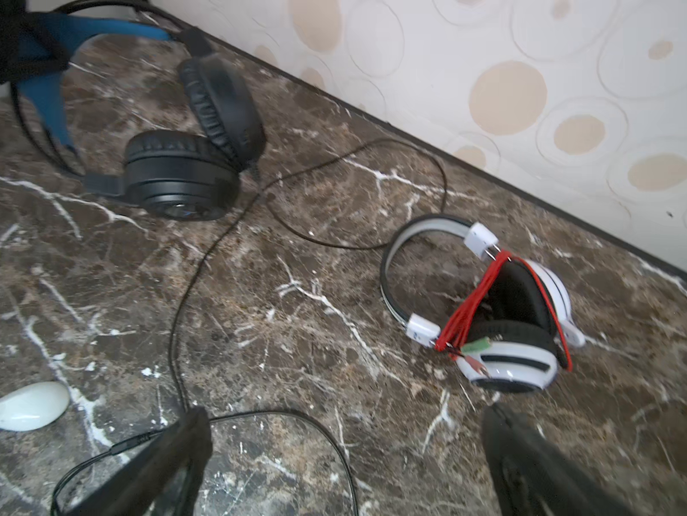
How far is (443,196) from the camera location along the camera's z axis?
464 mm

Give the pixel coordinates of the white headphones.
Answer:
(497, 312)

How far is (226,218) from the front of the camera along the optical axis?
0.42 m

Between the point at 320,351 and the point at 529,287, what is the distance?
246 millimetres

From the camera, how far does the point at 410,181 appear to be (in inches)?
18.58

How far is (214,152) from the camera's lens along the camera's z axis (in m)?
0.25

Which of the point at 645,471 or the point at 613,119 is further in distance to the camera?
the point at 613,119

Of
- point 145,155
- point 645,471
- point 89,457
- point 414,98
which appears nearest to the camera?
point 145,155

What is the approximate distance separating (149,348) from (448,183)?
47.6 centimetres

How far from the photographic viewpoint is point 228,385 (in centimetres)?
33.7

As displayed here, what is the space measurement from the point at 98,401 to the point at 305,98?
512 millimetres

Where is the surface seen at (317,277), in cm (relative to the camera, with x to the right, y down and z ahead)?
(-3.4, 2.5, 39.5)

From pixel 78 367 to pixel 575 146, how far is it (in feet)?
2.30

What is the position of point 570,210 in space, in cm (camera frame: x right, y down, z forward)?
(38.7, -7.7, 48.6)

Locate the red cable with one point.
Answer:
[469,308]

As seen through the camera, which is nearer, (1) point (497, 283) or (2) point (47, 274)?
(1) point (497, 283)

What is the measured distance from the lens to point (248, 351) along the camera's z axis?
1.159ft

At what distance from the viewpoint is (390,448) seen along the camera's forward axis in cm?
32.2

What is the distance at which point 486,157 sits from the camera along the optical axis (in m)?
0.50
